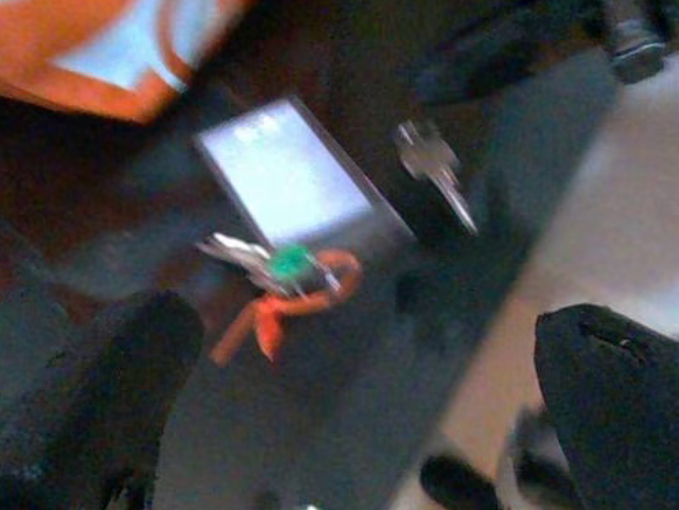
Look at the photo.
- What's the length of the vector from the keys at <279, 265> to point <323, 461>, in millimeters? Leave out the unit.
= 80
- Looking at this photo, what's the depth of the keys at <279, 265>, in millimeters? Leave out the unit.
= 232
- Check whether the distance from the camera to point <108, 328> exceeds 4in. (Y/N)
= N.
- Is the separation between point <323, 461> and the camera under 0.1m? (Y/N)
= N.
